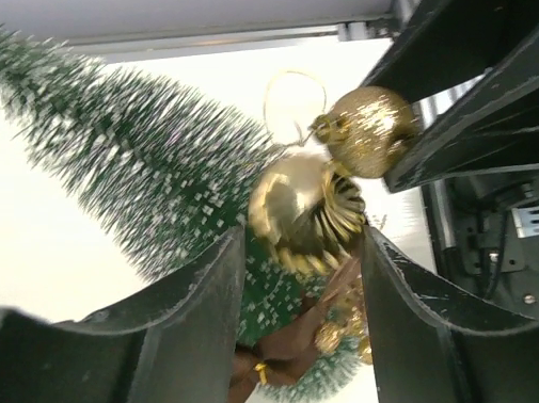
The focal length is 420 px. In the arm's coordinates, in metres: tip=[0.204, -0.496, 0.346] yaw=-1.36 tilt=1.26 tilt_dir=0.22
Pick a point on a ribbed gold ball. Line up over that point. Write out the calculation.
Ribbed gold ball: at (302, 206)
Spot straight below the gripper: (302, 234)
Offset right in the picture ≈ 0.001 m
Offset up in the picture ≈ 0.004 m
Picture right, in the arm's axes = (cos(yaw), sin(yaw)) = (cos(-1.36), sin(-1.36)) = (0.209, -0.978)
Picture up, in the arm's axes = (-sin(yaw), cos(yaw)) = (0.978, 0.209)
Move = offset right × picture right + offset up × picture up = 0.001 × (0.209, -0.978) + 0.004 × (0.978, 0.209) = (0.004, 0.000) m
Goal = tip + move = (0.204, -0.496) + (0.004, 0.000) = (0.208, -0.496) m
Length of the move = √(0.004² + 0.000²) = 0.004 m
Lined up to begin with (within 0.02 m)? 0.004 < 0.02, so yes
